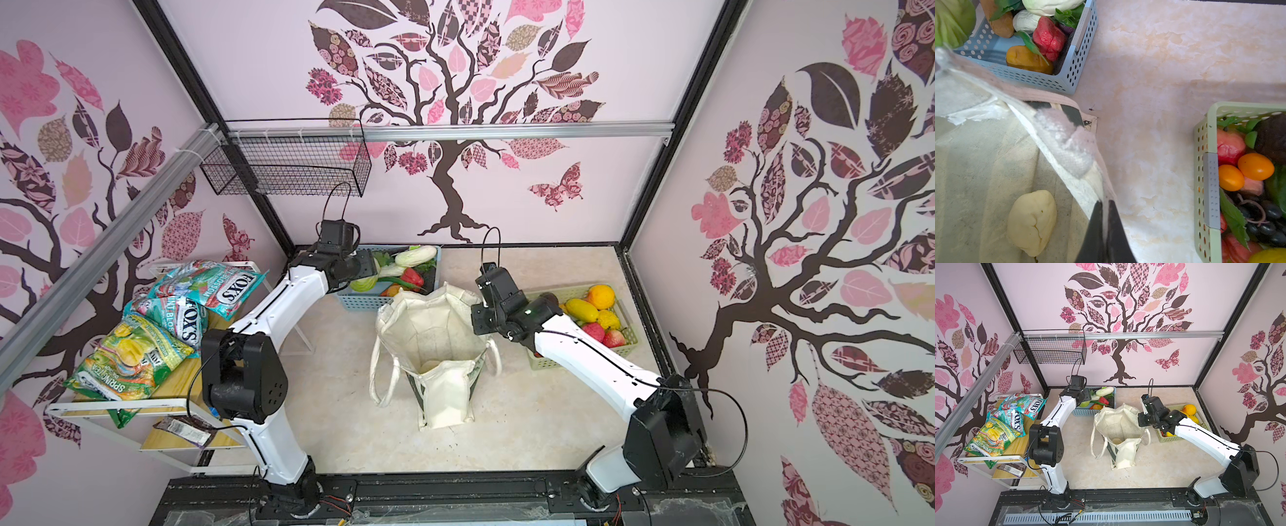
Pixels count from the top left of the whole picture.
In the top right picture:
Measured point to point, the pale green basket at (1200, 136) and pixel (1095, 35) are 30.8 cm apart.
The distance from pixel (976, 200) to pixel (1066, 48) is 29.0 cm.
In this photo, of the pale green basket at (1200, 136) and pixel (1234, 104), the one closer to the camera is pixel (1234, 104).
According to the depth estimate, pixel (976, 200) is 20.3 cm from the camera.
